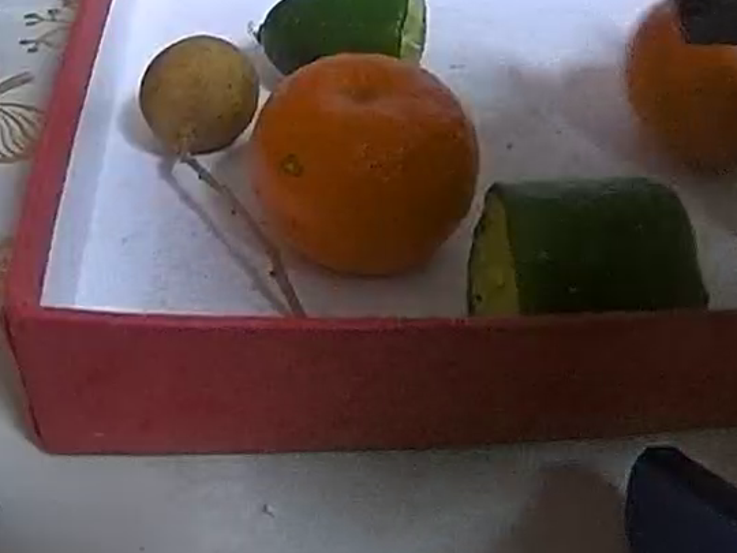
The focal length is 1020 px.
Input: If a person looks straight into the lens, is the orange @ (359, 149) on their right side relative to the small yellow fruit @ (201, 86)?
A) yes
B) no
Output: B)
Input: If the red-rimmed white tray @ (148, 339) were pushed a little toward the left edge of the frame, would it get farther from the centre?
A) yes
B) no
Output: A)
Input: Suppose the orange @ (359, 149) and the small yellow fruit @ (201, 86) swapped spots. In the image, which side of the orange @ (359, 149) would the small yellow fruit @ (201, 86) then be on: right or left?
A) left
B) right
Output: B)
